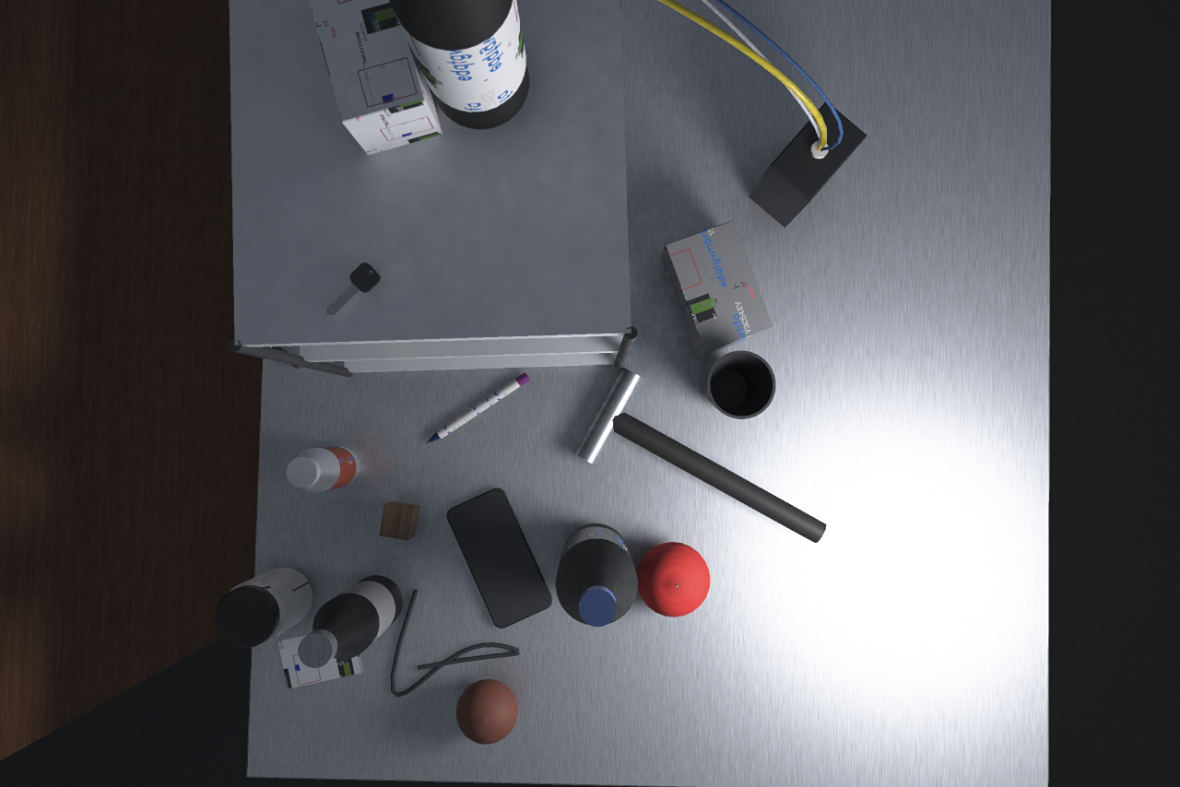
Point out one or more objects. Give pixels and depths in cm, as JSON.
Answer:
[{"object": "bottle", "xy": [351, 621], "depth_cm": 87.6}, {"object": "pen", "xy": [479, 407], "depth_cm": 104.1}]

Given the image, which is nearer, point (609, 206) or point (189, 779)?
point (609, 206)

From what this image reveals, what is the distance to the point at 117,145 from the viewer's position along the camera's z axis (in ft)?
4.37

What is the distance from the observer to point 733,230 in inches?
38.96

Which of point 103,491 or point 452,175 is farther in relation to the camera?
point 103,491

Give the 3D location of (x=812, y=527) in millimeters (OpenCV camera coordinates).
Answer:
(244, 147, 1020)

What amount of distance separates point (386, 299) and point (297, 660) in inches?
20.45

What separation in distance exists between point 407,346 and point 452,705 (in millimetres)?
425

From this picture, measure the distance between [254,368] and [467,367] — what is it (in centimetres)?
102.0

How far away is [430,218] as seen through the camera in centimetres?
71.9

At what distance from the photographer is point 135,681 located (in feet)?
4.66

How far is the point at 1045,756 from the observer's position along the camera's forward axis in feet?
3.40

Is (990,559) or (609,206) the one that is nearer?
(609,206)

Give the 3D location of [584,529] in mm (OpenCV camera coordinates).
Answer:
(-5, 146, 996)

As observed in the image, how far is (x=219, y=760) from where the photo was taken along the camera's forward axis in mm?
1903

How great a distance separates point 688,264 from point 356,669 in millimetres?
578

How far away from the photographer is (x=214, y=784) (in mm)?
1901

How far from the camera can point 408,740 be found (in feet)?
3.40
